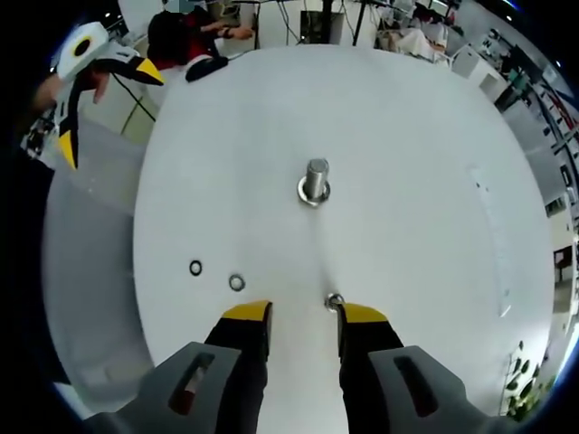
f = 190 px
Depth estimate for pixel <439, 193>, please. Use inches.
8.7 in.
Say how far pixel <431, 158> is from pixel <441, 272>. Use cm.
17.6 cm.
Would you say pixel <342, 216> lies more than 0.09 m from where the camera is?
Yes.
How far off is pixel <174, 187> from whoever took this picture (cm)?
22.7 cm.
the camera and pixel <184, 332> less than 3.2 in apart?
No.
